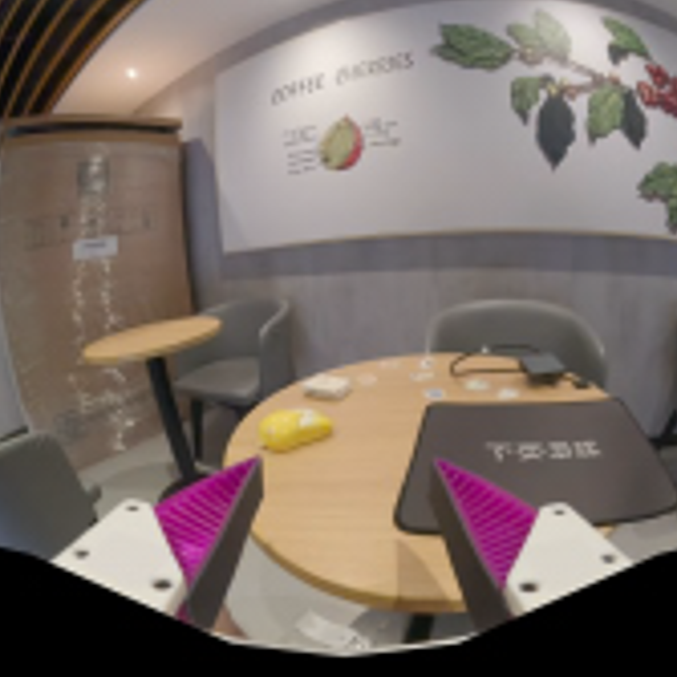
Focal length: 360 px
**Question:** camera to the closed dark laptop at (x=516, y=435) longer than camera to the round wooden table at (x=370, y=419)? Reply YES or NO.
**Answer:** NO

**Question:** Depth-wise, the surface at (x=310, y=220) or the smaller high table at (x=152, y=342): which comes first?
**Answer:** the smaller high table at (x=152, y=342)

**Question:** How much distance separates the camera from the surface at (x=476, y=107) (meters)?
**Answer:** ~1.143 m

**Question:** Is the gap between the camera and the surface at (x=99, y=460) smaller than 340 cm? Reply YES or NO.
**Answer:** YES

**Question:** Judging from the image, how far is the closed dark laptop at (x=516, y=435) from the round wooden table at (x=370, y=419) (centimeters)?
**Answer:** ~19.4 cm

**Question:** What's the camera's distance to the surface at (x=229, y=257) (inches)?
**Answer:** ~79.2 in

